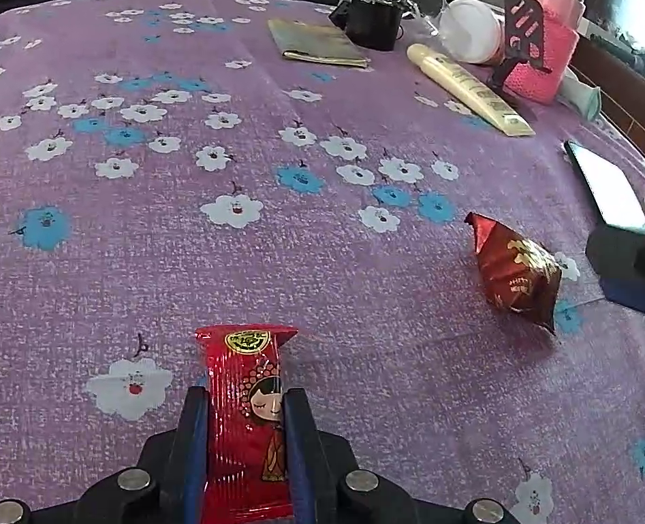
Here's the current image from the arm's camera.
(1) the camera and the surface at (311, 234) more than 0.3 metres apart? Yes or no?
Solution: no
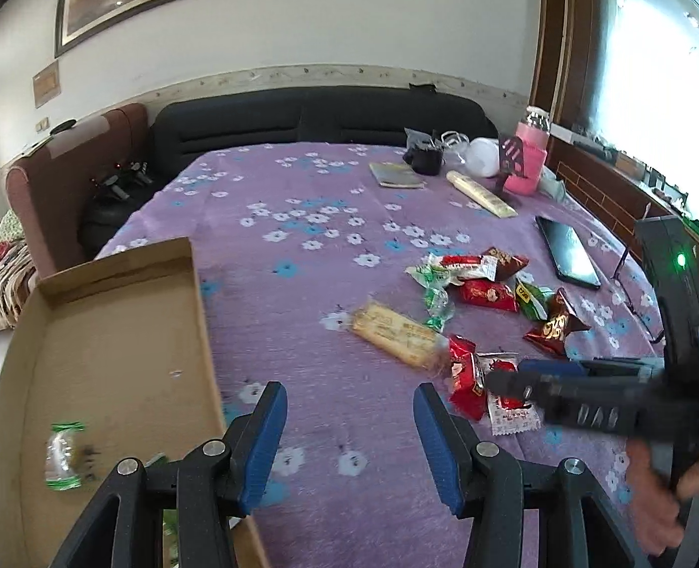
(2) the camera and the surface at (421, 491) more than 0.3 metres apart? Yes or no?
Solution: no
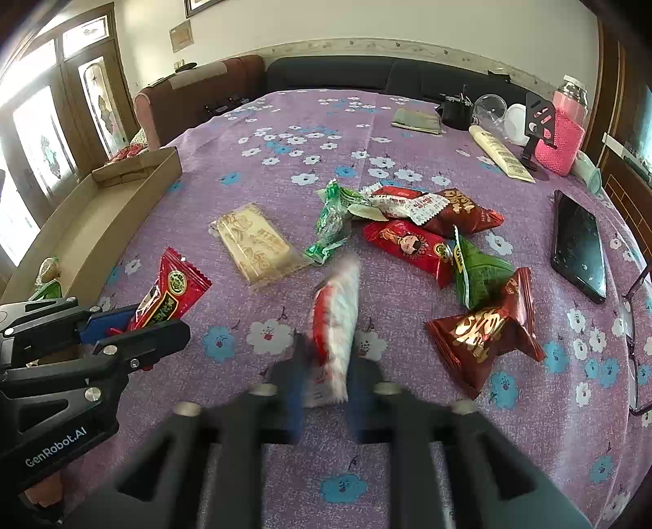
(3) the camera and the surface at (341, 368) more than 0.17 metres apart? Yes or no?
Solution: no
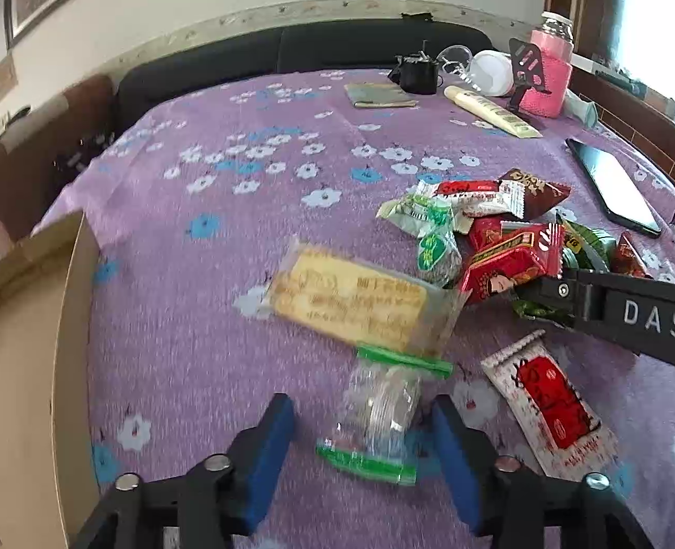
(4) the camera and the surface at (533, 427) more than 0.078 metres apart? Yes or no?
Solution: yes
